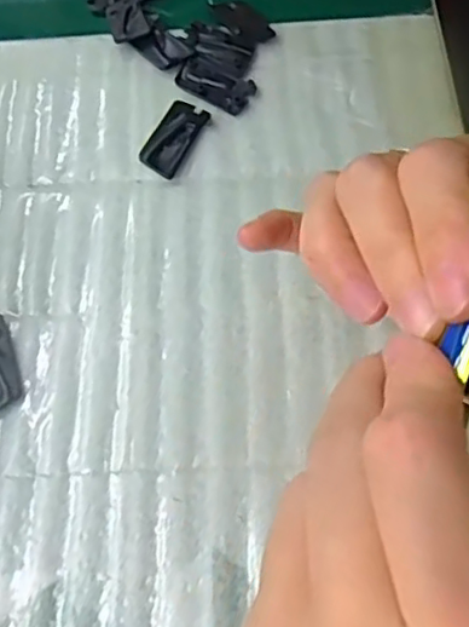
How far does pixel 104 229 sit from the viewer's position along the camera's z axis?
266 millimetres

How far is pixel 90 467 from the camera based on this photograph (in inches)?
9.01

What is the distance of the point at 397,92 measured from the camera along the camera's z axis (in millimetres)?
286

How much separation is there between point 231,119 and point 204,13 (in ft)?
0.198

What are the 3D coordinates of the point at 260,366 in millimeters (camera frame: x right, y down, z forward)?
(8, 17, 240)

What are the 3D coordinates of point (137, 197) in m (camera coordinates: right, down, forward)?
(-0.037, -0.043, 0.271)

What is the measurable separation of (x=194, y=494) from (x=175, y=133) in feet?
0.438

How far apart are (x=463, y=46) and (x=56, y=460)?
1131 millimetres

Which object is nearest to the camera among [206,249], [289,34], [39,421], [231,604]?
[231,604]

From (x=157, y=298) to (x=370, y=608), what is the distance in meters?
0.150

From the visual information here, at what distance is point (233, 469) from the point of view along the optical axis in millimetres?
226

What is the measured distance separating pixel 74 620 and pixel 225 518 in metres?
0.049

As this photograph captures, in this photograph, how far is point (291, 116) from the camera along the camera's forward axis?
0.281 metres

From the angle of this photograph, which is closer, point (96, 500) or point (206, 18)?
point (96, 500)

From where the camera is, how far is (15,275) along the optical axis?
0.259 metres

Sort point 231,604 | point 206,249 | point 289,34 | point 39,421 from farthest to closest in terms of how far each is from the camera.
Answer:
point 289,34 → point 206,249 → point 39,421 → point 231,604

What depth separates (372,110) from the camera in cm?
28.2

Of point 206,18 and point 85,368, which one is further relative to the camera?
point 206,18

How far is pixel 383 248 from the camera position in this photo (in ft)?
0.547

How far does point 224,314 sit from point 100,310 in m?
0.042

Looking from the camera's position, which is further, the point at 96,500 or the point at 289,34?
the point at 289,34

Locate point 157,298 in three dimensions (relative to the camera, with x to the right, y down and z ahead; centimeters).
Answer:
(-2.6, -0.5, 25.0)

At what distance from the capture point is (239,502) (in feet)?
0.729
